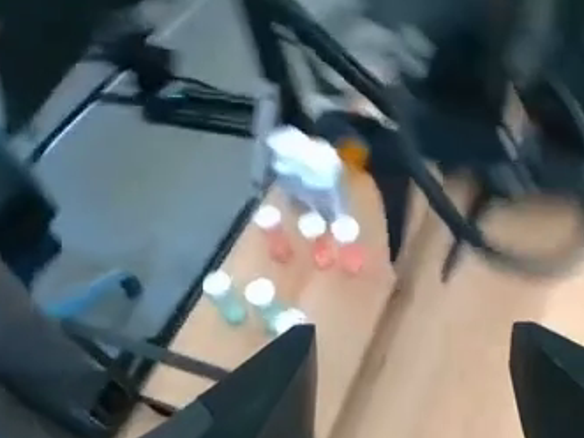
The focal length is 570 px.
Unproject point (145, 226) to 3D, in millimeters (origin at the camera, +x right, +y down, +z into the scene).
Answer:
(-505, 32, 2090)

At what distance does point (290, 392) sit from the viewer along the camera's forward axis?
74 millimetres

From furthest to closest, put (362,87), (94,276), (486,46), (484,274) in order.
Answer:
(94,276), (362,87), (484,274), (486,46)

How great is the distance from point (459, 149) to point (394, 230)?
79 millimetres

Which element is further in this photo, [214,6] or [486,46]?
[214,6]

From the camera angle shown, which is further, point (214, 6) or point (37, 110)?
point (214, 6)

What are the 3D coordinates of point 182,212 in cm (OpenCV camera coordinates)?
(-37.8, -1.9, 209.1)

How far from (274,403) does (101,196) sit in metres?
2.31

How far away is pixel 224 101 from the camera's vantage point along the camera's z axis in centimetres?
93.7

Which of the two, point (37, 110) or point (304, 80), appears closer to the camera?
point (304, 80)

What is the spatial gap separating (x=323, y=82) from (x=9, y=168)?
0.86 m

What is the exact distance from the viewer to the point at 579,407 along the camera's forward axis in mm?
73

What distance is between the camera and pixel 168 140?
7.910 feet

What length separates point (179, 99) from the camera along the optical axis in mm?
957

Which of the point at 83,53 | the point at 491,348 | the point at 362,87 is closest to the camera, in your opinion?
the point at 491,348

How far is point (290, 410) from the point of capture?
7.4 centimetres

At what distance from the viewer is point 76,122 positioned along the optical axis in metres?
2.67

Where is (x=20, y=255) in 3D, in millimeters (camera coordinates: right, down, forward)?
(-586, 82, 1324)

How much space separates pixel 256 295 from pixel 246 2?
14.02 inches

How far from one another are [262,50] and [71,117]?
7.271 ft

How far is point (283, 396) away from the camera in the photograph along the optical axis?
7.2cm

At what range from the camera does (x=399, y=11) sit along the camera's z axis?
297 mm

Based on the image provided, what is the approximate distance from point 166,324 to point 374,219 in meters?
0.27
